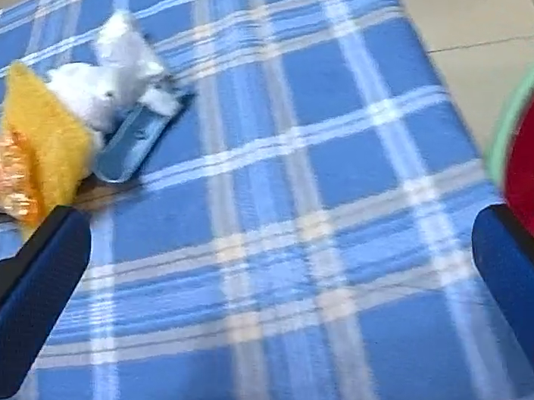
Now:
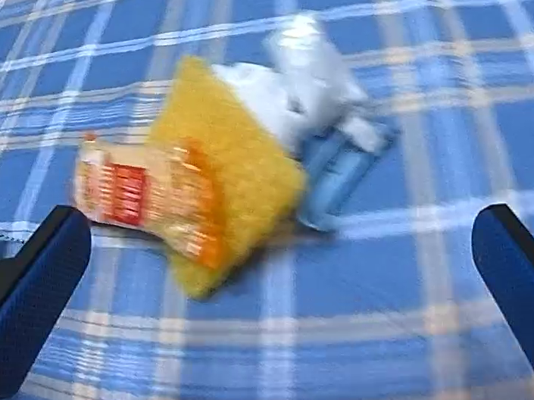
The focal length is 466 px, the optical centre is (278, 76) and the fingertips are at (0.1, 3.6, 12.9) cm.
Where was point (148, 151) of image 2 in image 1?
out of view
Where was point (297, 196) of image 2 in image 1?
[85, 155]
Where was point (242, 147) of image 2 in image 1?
[46, 124]
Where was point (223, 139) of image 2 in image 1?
[35, 122]
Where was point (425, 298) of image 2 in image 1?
[215, 233]
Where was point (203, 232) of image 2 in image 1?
[27, 198]
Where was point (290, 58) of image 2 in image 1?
[102, 52]
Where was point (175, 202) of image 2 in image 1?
[6, 178]
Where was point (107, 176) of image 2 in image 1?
out of view
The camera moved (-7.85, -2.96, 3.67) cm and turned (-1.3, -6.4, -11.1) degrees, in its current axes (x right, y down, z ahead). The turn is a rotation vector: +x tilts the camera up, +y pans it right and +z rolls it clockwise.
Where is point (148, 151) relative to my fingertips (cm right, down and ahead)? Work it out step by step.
In image 1: out of view, so can't triangulate
Depth ≈ 19.2 cm
Right of the camera ≈ -5.6 cm
Down from the camera ≈ 3.2 cm
From the fingertips = (right, down, depth) − fingertips = (-5.6, 3.2, 19.2) − (0.1, 3.6, 12.9) = (-5.7, -0.4, 6.3) cm
Between the fingers? no
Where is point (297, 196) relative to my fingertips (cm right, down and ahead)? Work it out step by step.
In image 1: (85, 155)
Lens distortion: too large to triangulate
Depth ≈ 17.6 cm
Right of the camera ≈ 0.7 cm
Down from the camera ≈ 4.7 cm
From the fingertips = (right, down, depth) − fingertips = (0.7, 4.7, 17.6) − (0.1, 3.6, 12.9) = (0.6, 1.1, 4.7) cm
Between the fingers? no
